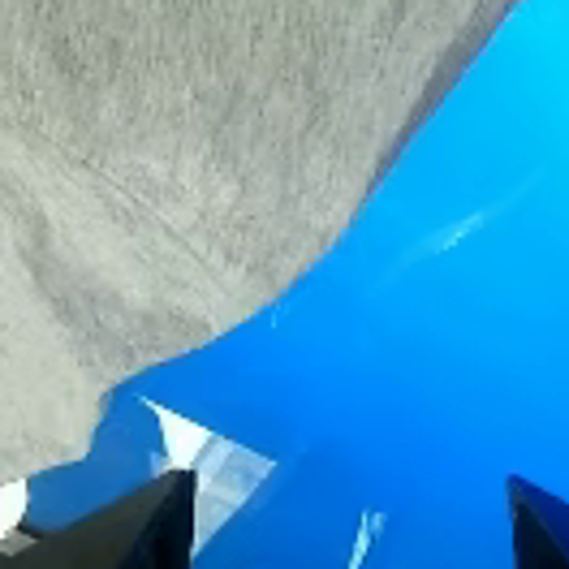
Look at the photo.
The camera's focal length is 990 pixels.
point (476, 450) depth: 31.6 cm
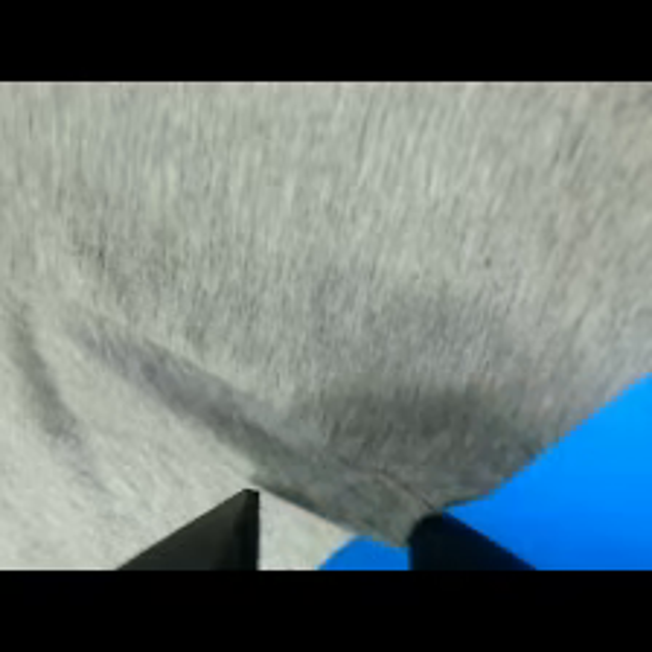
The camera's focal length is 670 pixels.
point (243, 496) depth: 15.7 cm
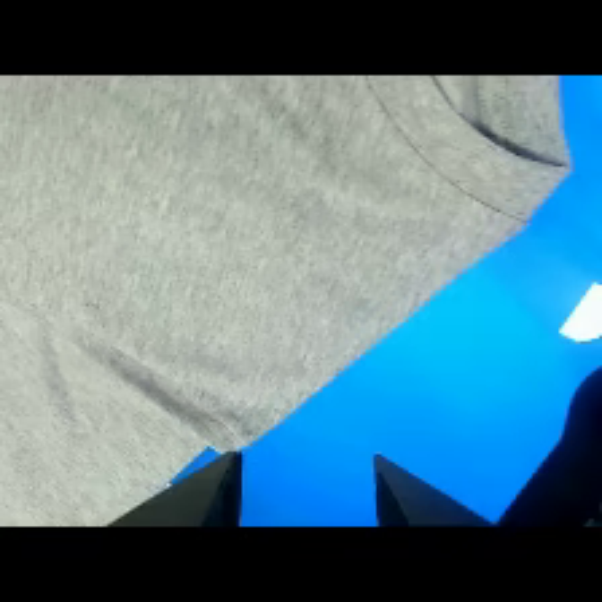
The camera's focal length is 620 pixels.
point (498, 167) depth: 27.1 cm
